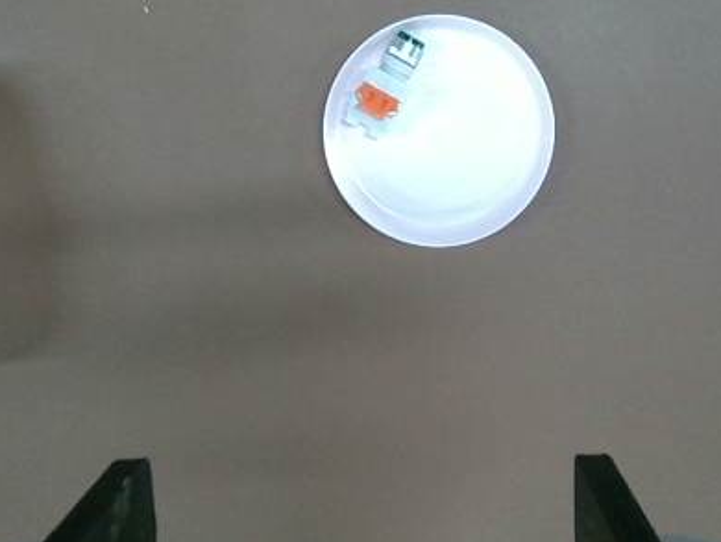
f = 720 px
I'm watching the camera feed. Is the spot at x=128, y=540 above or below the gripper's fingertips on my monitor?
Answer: below
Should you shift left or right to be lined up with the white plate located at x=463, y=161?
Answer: right
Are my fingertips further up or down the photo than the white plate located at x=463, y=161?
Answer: down
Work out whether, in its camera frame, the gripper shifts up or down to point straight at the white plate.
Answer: up
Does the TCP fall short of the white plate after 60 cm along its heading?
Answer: no
